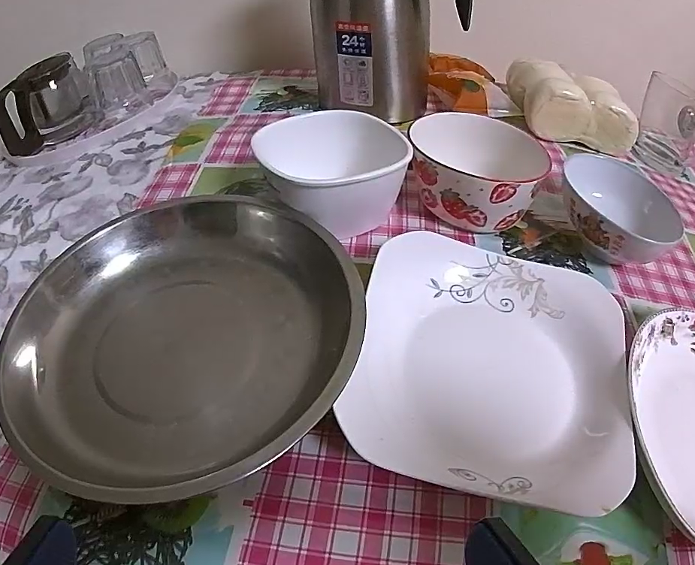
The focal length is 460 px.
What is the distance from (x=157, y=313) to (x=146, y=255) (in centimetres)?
6.0

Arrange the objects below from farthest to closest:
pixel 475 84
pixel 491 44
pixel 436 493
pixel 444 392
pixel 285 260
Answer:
pixel 491 44 > pixel 475 84 > pixel 285 260 > pixel 444 392 > pixel 436 493

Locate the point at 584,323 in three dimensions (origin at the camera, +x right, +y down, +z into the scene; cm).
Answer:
(15.5, 1.8, 27.2)

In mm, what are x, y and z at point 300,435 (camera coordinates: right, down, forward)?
(-21, 68, 198)

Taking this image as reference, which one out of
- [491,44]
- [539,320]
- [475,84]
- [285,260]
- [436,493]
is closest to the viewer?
[436,493]

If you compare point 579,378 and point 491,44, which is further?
point 491,44

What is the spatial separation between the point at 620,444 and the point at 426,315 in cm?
14.2

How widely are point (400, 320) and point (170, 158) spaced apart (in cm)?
30.7

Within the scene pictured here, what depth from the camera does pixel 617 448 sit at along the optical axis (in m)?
0.21

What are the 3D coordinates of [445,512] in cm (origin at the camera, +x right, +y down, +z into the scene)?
(5.2, 11.0, 20.4)

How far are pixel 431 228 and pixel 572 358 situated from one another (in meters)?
0.15

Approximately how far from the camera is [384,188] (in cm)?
31.9

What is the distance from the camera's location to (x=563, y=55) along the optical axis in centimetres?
58.2

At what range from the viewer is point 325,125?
37.1cm

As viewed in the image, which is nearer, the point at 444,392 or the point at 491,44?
the point at 444,392

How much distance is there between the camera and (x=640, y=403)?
0.794ft

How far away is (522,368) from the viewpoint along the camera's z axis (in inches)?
10.33

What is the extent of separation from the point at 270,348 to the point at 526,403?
0.16 m

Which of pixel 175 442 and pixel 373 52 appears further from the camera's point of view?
pixel 373 52

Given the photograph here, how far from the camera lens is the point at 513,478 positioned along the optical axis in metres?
0.20

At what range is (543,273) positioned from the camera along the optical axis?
0.29 metres

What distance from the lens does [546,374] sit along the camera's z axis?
26.0 centimetres

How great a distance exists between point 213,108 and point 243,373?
0.41 meters
